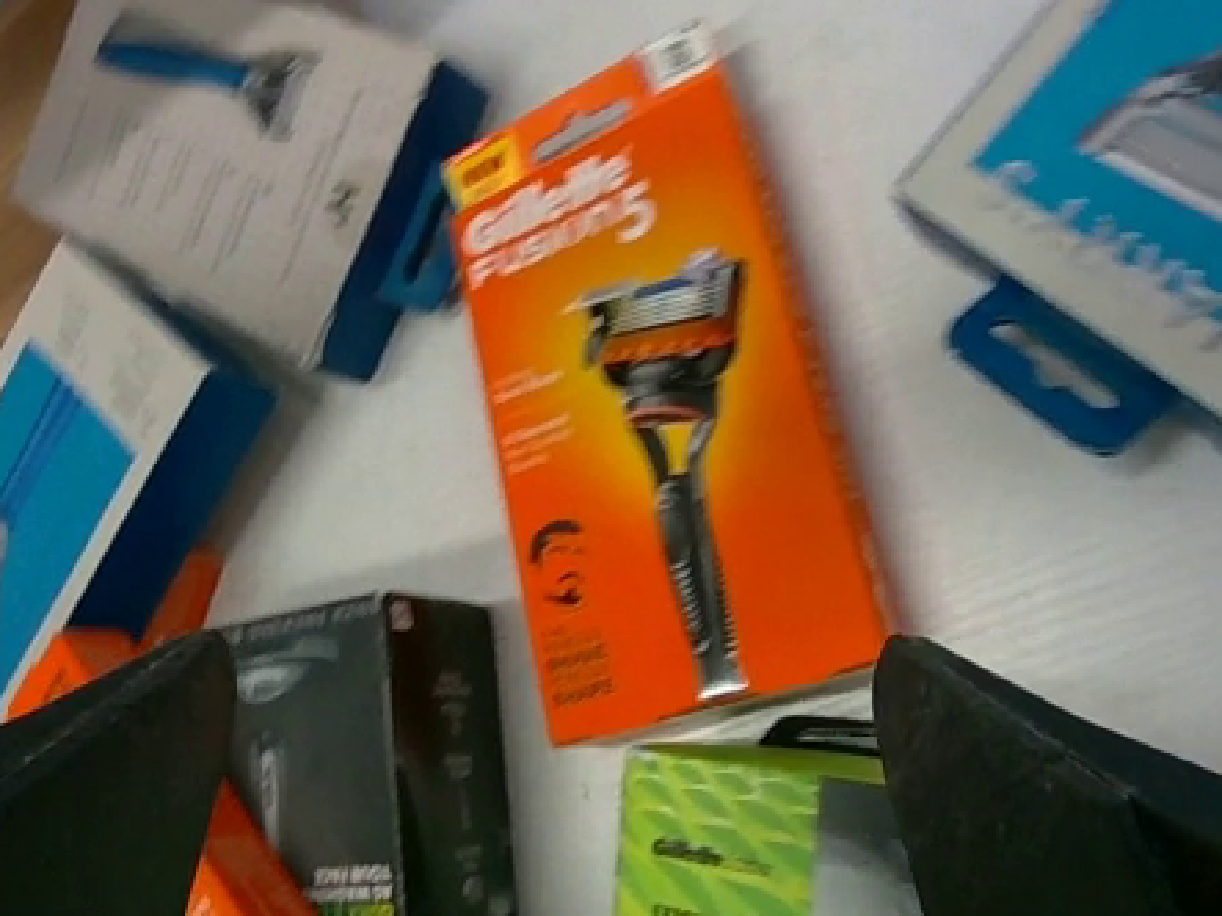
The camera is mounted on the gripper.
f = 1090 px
(1) Tell which is farther away: the blue-and-white pack near column 1195, row 175 or the orange pack near column 699, row 569. Return JSON.
Solution: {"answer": "orange pack"}
(2) Grasp planning: width of the orange pack near column 699, row 569 (centimetres)? Return JSON.
Solution: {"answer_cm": 9.9}
